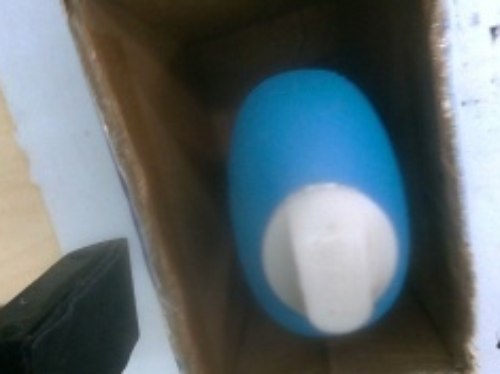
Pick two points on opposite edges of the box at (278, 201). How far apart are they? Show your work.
Physical size ≈ 9.7 cm
Endpoints: (136, 217), (456, 183)
Size in the image = √((456 − 136)² + (217 − 183)²) = 322 px
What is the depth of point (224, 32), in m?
0.27
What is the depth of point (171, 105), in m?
0.20
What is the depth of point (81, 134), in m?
0.31
